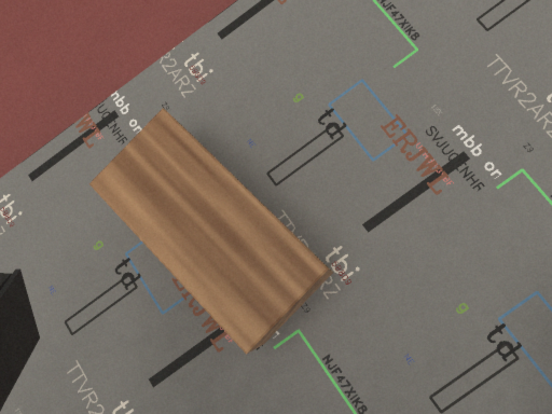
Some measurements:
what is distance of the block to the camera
12.1 centimetres.
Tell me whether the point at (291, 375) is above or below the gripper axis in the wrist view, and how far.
Down: 4.3 centimetres.
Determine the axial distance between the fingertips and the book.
5.5 centimetres.
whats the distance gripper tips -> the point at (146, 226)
5.2 centimetres.
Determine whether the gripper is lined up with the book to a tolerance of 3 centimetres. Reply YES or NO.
YES.
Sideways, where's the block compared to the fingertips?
Left: 2.3 centimetres.
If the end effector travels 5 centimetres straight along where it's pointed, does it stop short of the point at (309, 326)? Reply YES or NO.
NO.
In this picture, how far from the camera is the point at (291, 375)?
13.5 centimetres.
